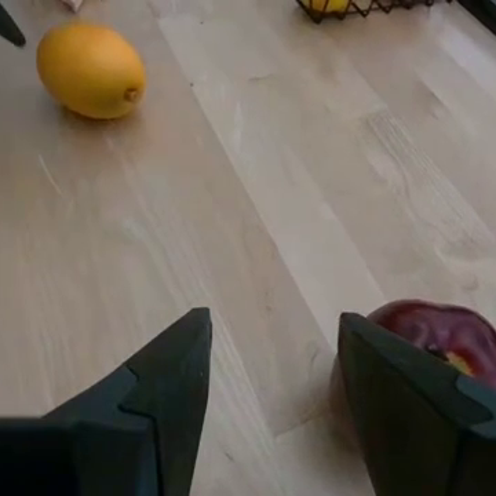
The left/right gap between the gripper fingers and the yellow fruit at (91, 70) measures 0.10 m to the left.
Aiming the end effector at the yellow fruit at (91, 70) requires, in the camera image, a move up.
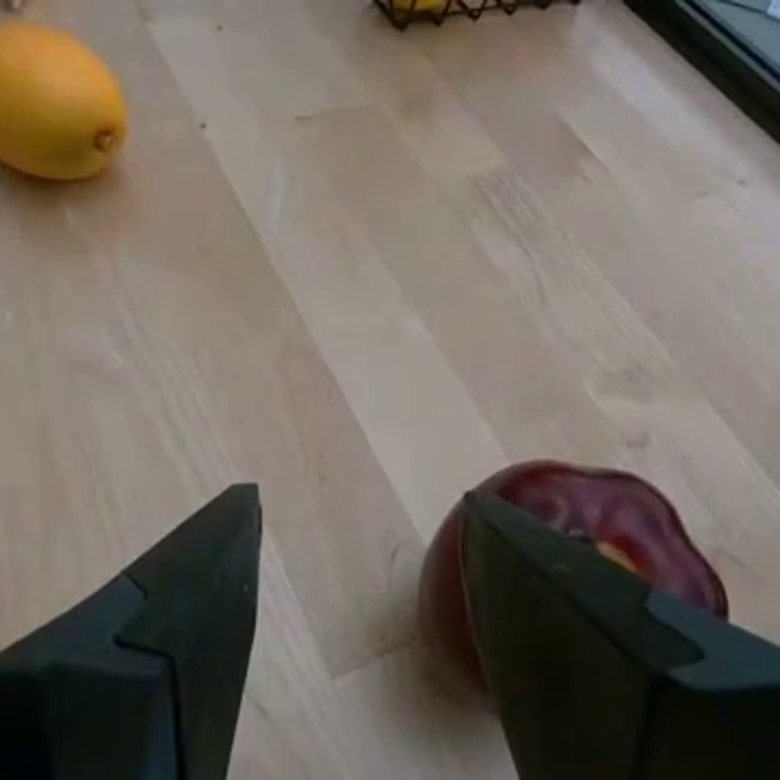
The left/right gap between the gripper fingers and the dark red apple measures 0.06 m to the right.
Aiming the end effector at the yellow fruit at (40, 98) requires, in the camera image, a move up.
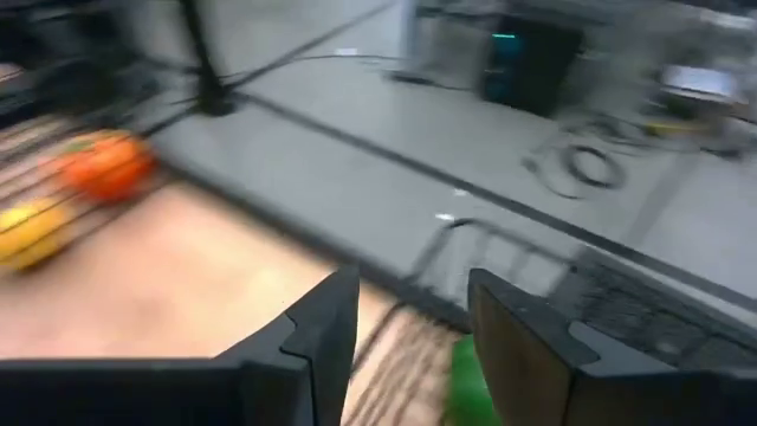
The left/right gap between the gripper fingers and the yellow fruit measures 0.33 m to the left.
